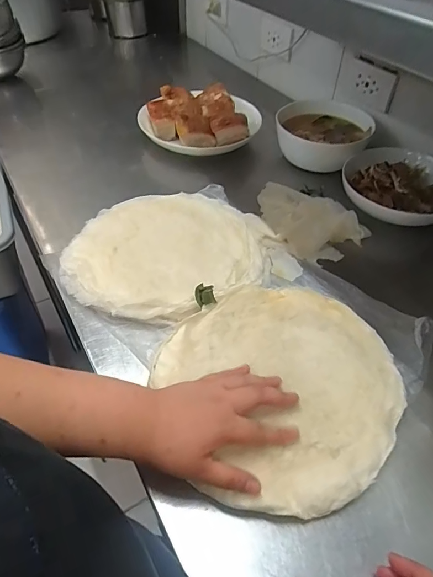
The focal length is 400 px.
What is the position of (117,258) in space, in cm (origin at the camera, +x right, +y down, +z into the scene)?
(-14.4, -4.3, 58.6)

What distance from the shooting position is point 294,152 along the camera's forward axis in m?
0.783

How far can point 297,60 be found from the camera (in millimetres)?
949

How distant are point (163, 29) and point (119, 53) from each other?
0.574ft

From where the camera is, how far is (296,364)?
0.462m

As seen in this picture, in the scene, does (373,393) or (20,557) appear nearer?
(20,557)

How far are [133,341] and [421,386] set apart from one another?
0.347 metres

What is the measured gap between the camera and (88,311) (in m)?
0.539

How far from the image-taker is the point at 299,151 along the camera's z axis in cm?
76.7

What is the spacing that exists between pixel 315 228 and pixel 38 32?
1.165 meters

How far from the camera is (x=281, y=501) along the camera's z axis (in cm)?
36.7

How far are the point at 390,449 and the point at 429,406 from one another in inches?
3.58

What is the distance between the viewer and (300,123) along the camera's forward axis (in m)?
0.814

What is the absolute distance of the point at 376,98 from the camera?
78.9 centimetres

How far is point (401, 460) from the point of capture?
41.3 centimetres

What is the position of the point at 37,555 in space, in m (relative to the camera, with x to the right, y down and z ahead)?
(-0.069, 0.103, 0.154)

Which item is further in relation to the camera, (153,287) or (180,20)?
(180,20)

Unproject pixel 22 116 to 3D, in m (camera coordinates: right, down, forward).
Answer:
(-0.541, -0.481, 1.124)

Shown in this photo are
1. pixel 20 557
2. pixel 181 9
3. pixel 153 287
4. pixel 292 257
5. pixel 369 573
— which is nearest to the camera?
pixel 20 557

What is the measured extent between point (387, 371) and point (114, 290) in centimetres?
35.4

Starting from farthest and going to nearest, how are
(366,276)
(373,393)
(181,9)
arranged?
(181,9)
(366,276)
(373,393)

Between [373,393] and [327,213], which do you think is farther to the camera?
[327,213]

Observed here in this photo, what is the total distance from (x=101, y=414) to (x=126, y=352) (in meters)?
0.164
